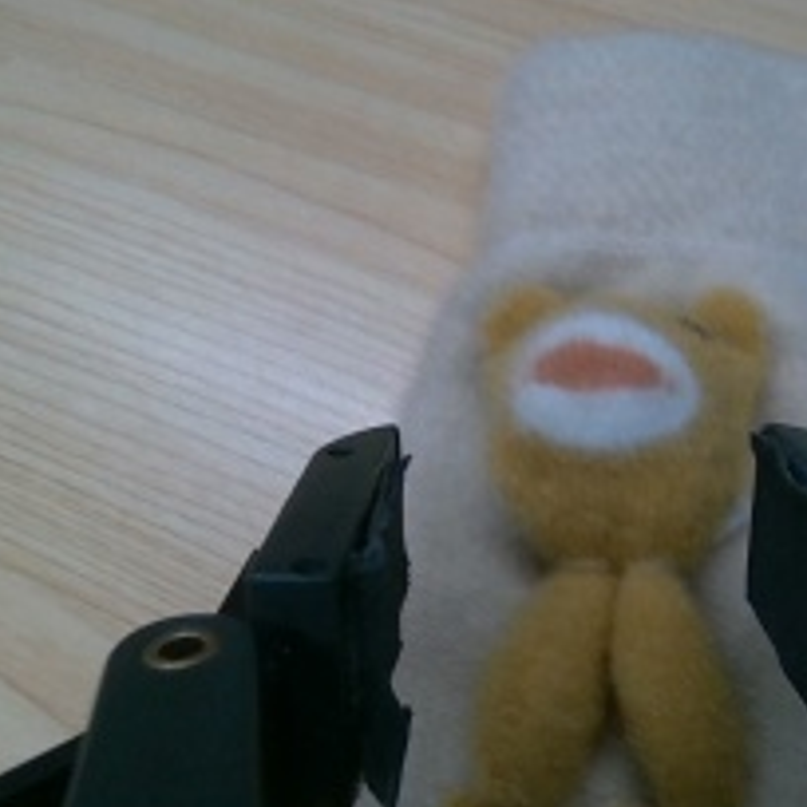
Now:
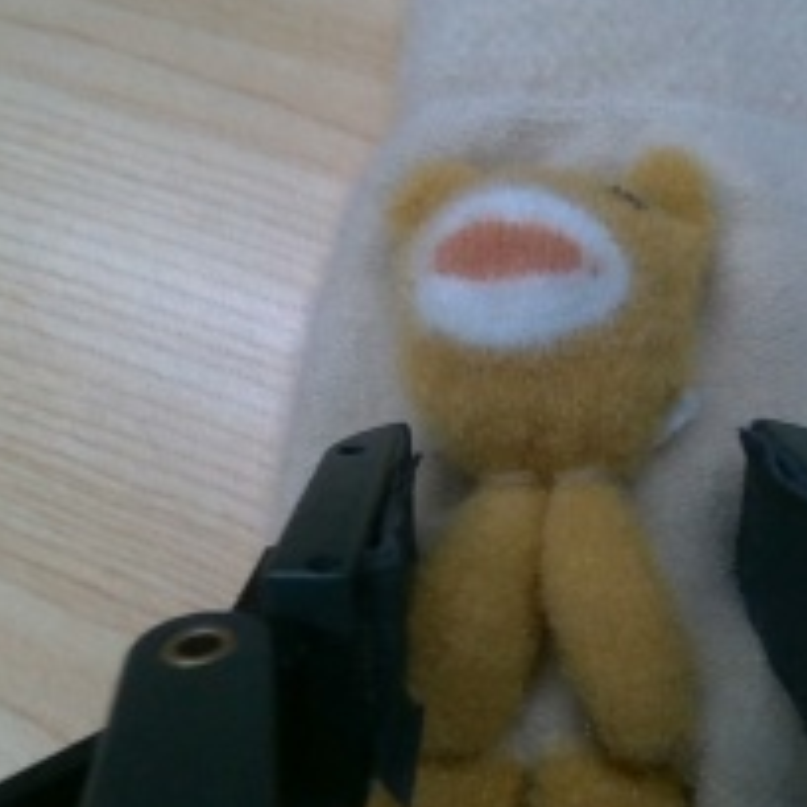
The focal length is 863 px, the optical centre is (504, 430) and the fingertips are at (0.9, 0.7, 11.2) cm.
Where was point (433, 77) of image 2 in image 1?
[517, 211]
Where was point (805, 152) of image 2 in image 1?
out of view
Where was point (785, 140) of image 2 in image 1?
out of view
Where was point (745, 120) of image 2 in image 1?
[791, 261]
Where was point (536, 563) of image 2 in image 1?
[607, 640]
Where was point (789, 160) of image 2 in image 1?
out of view
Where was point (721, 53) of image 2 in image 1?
[770, 201]
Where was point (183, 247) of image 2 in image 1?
[285, 348]
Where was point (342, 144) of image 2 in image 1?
[429, 262]
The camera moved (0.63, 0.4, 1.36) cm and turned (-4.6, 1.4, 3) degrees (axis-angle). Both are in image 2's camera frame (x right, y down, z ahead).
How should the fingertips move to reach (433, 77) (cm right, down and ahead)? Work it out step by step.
Same point in image 1: (517, 211)
Lens distortion: small
Corrected for the turn = (517, 211) rotated by (4.6, -1.4, -3) degrees = (482, 136)
Shift in y = 136 − 77 = 59 px
Pixels from centre = 136 − 430 = -294 px
Depth = (focal length × move down − pixels from centre × move ahead) ÷ shift = (863 × 0.4 − (-294) × 1.36) ÷ 59 = (345.2 − (-399.84)) ÷ 59 = 745.04 ÷ 59 = 12.6 cm
Right of the camera = (x − centre x) × depth ÷ focal length = (433 − 504) × 12.6 ÷ 863 = -1.0 cm
Down from the camera = (y − centre y) × depth ÷ focal length = (77 − 430) × 12.6 ÷ 863 = -5.2 cm
From the fingertips = (right, down, depth) − fingertips = (-1.0, -5.2, 12.6) − (0.9, 0.7, 11.2) = (-1.9, -5.9, 1.4) cm
Between the fingers? no
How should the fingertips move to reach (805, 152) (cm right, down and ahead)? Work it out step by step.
Same point in image 1: out of view, so can't triangulate
Depth ≈ 11.7 cm
Right of the camera = (x − centre x) × depth ÷ focal length = (805 − 504) × 11.7 ÷ 863 = 4.1 cm
Down from the camera = (y − centre y) × depth ÷ focal length = (152 − 430) × 11.7 ÷ 863 = -3.8 cm
From the fingertips = (right, down, depth) − fingertips = (4.1, -3.8, 11.7) − (0.9, 0.7, 11.2) = (3.2, -4.5, 0.5) cm
Between the fingers? no
